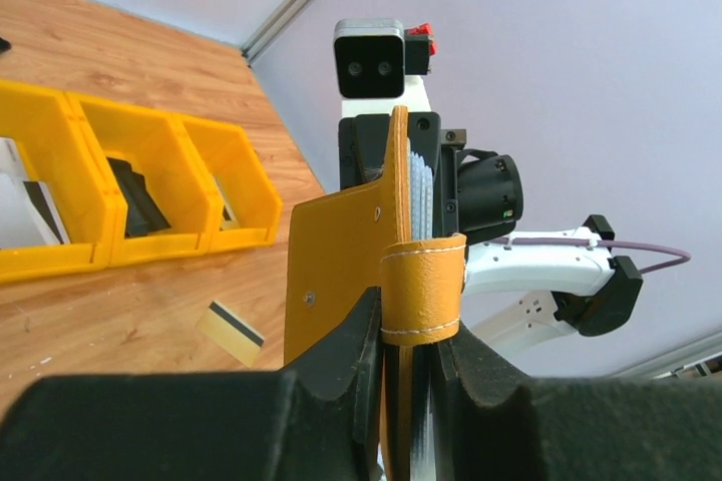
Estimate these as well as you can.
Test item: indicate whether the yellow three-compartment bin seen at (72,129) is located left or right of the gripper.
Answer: left
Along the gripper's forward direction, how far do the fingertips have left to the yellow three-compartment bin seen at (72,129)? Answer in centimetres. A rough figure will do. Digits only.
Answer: 27
